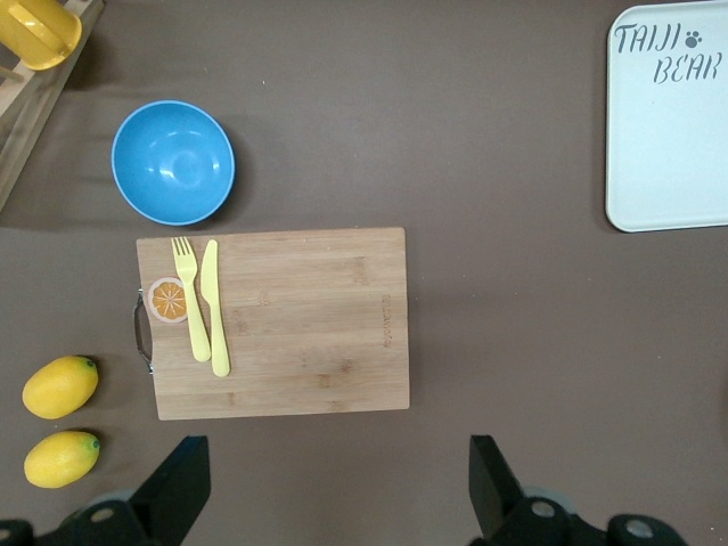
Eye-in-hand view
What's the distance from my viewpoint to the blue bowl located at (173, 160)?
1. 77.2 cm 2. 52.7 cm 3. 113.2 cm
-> 2
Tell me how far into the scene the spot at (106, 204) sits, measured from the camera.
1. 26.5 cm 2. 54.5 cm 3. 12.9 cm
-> 2
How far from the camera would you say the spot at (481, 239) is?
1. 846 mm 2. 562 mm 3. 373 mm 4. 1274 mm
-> 2
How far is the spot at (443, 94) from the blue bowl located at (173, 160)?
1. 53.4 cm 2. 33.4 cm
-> 2
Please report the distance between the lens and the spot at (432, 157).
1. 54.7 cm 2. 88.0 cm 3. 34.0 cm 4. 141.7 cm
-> 1
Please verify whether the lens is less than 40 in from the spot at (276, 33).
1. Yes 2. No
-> 1
